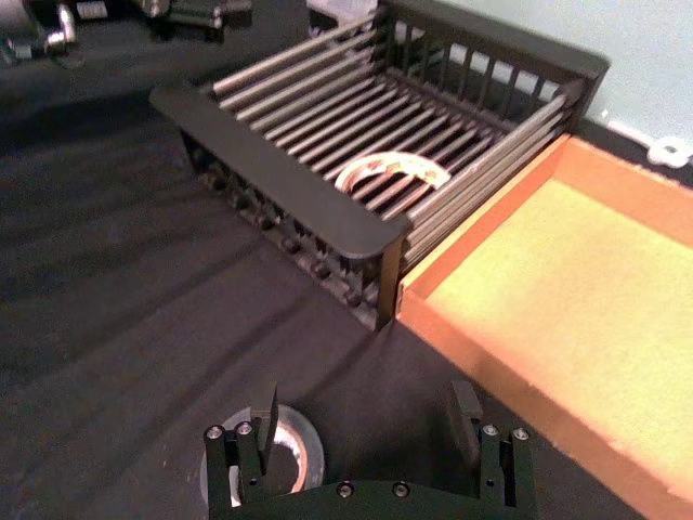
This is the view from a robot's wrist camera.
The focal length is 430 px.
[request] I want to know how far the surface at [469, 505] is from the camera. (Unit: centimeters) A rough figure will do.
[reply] Approximately 12cm
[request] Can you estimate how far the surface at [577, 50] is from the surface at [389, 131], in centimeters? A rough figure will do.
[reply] Approximately 16cm
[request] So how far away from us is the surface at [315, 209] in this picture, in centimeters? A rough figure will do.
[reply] Approximately 22cm
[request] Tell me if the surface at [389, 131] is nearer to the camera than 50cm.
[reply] Yes
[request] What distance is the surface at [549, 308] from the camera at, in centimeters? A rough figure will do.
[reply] Approximately 28cm
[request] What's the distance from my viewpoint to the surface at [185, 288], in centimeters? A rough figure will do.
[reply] Approximately 30cm
